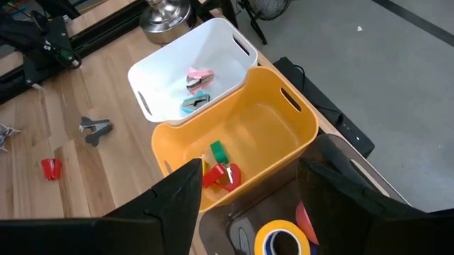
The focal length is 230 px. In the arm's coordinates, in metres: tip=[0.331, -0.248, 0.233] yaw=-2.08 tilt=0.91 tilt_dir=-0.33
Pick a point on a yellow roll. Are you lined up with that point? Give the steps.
Yellow roll: at (278, 226)
Spot straight below the gripper: (275, 221)
Offset right in the picture ≈ 0.002 m
Offset up in the picture ≈ -0.005 m
Picture right, in the arm's axes = (cos(yaw), sin(yaw)) = (cos(-2.08), sin(-2.08)) = (-0.487, -0.873)
Picture up, in the arm's axes = (-sin(yaw), cos(yaw)) = (0.873, -0.487)
Move = offset right × picture right + offset up × picture up = 0.002 × (-0.487, -0.873) + (-0.005) × (0.873, -0.487) = (-0.005, 0.001) m
New position = tip + move = (0.331, -0.248) + (-0.005, 0.001) = (0.326, -0.247) m
Distance to move = √((-0.005)² + 0.001²) = 0.005 m
Lined up (within 0.02 m)? 0.005 < 0.02, so yes
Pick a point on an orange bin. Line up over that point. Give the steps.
Orange bin: at (262, 123)
Spot straight below the gripper: (275, 221)
Offset right in the picture ≈ -0.009 m
Offset up in the picture ≈ 0.158 m
Picture right, in the arm's axes = (cos(yaw), sin(yaw)) = (cos(-2.08), sin(-2.08)) = (-0.487, -0.873)
Picture up, in the arm's axes = (-sin(yaw), cos(yaw)) = (0.873, -0.487)
Move = offset right × picture right + offset up × picture up = -0.009 × (-0.487, -0.873) + 0.158 × (0.873, -0.487) = (0.142, -0.069) m
New position = tip + move = (0.331, -0.248) + (0.142, -0.069) = (0.473, -0.317) m
Distance to move = √(0.142² + (-0.069)²) = 0.158 m
Lined up to begin with (within 0.02 m)? 0.158 ≥ 0.02, so no
